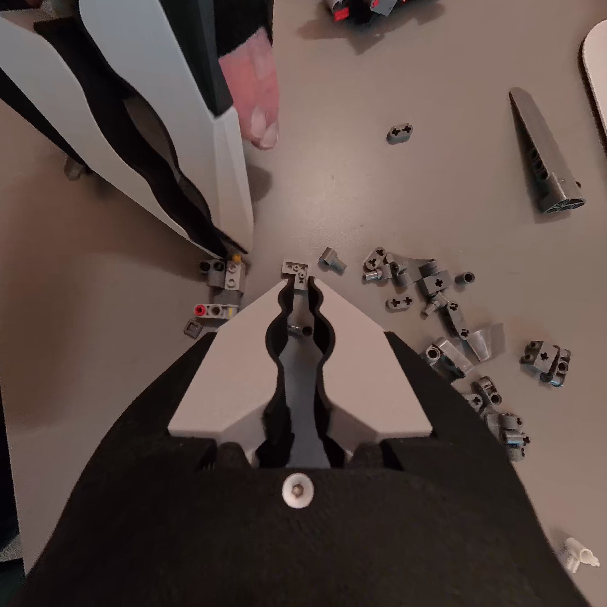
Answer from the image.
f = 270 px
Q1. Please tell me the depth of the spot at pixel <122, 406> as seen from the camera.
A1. The spot at pixel <122, 406> sits about 14.3 centimeters away.

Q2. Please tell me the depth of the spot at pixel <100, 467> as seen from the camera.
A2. The spot at pixel <100, 467> sits about 5.6 centimeters away.

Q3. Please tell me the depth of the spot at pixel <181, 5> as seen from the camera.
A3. The spot at pixel <181, 5> sits about 6.7 centimeters away.

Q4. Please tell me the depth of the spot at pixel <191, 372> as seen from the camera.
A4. The spot at pixel <191, 372> sits about 7.7 centimeters away.

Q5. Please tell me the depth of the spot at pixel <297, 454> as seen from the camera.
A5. The spot at pixel <297, 454> sits about 14.7 centimeters away.

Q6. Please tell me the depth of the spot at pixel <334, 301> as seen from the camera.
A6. The spot at pixel <334, 301> sits about 11.1 centimeters away.

